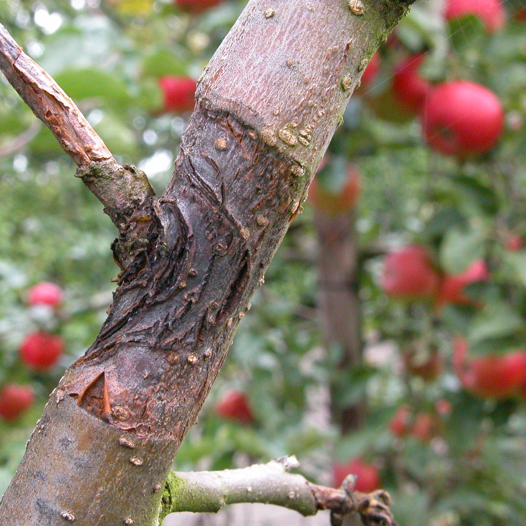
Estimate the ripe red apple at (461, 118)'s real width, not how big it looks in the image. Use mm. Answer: Just about 77 mm.
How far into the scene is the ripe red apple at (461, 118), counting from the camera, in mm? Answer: Estimated at 788 mm.
